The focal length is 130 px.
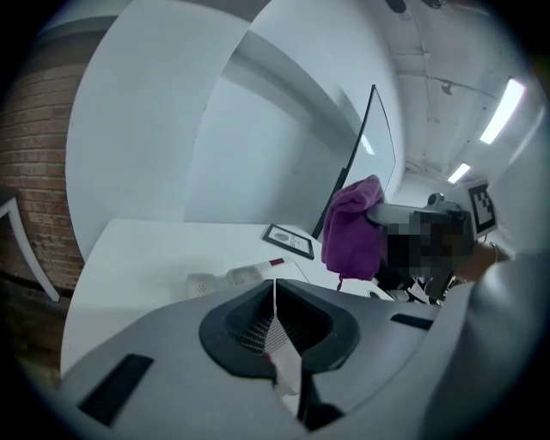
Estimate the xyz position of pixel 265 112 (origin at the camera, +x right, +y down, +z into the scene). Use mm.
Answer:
(-43, -504, 521)

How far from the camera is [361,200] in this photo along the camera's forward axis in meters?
0.135

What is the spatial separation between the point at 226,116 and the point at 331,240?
1.982ft

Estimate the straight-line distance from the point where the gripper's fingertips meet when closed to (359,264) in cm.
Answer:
11.3

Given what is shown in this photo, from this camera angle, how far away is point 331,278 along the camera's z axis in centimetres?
38.6

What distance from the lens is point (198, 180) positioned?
0.508 meters

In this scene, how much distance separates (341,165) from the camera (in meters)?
1.050

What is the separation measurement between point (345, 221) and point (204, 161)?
56.8 cm

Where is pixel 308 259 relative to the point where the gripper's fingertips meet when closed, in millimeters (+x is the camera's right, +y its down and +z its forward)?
(119, 100, 341)

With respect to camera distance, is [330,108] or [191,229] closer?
[191,229]

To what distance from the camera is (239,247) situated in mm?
377

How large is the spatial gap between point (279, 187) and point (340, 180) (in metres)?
0.355

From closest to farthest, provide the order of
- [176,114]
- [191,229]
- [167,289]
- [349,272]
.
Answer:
[349,272] < [167,289] < [176,114] < [191,229]

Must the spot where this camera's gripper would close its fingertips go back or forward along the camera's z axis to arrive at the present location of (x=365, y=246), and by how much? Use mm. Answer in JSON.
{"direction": "forward", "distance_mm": 37}

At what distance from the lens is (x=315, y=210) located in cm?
111.7

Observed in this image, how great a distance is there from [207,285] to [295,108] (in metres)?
0.846

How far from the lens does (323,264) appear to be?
45.0 cm

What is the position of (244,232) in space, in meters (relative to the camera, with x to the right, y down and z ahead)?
(-0.110, 0.057, 0.471)

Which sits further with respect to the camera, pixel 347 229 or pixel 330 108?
pixel 330 108

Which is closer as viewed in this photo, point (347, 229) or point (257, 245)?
point (347, 229)

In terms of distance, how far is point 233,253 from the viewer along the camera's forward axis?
1.127 feet

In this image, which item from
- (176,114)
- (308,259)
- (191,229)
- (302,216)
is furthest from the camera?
(302,216)

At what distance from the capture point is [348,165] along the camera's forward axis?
23.56 inches

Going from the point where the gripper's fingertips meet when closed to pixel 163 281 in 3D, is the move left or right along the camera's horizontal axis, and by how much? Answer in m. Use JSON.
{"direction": "left", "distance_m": 0.217}

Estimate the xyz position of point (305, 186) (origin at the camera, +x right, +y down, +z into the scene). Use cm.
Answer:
(22.6, -22.5, 90.6)

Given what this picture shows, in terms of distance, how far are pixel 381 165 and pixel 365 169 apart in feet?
1.379

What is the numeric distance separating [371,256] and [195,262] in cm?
33.7
